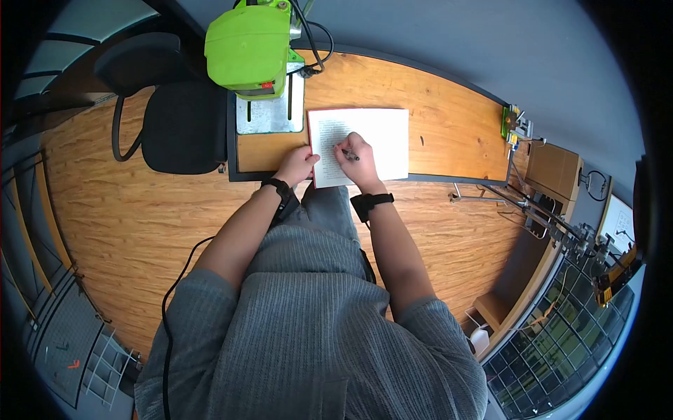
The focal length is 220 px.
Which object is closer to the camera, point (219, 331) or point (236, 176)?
point (219, 331)

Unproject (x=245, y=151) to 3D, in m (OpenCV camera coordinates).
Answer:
(-0.210, -0.160, 0.544)

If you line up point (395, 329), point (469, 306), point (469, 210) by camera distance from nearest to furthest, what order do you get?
point (395, 329) → point (469, 210) → point (469, 306)

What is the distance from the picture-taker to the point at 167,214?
138.3 cm

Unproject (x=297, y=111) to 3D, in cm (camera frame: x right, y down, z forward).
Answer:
(-6.2, -24.8, 49.5)

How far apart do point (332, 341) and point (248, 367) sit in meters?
0.108

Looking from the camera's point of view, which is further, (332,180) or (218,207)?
(218,207)

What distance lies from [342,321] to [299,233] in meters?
0.201

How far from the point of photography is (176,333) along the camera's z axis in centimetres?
17.3

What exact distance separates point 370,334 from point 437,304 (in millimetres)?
145

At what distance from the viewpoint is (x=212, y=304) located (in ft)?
0.751

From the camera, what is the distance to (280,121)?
500mm

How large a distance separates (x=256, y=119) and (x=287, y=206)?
0.768 ft

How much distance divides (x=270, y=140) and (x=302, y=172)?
13.6cm

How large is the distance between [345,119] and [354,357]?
0.528m

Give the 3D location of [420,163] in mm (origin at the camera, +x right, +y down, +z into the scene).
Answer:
(326, -154, 652)

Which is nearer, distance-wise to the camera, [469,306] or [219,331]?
[219,331]

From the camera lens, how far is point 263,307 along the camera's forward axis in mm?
241

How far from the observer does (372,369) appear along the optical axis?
0.630 feet

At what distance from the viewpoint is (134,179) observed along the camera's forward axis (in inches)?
47.03

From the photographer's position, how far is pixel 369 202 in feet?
1.576

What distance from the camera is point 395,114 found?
1.790 feet

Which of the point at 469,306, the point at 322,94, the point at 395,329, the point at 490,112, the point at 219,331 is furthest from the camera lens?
the point at 469,306
